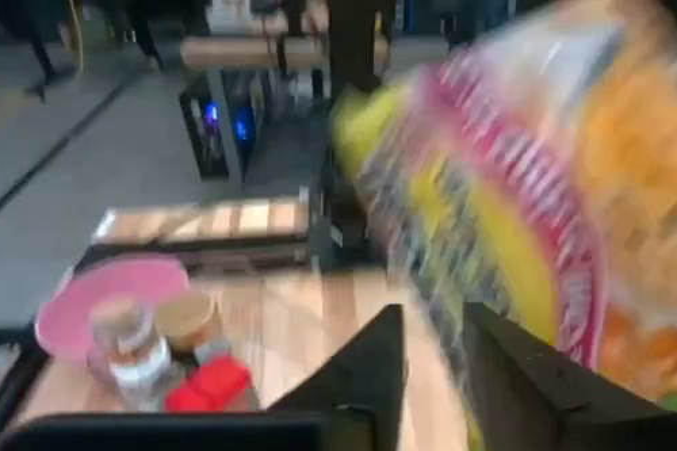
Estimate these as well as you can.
- need to line up on the packet at (574, 202), how much each way
(Unit: cm)
- Adjust 3 cm right and 3 cm up.
- What's the depth of the packet at (574, 202) in this frame, in cm?
- Close to 10 cm.
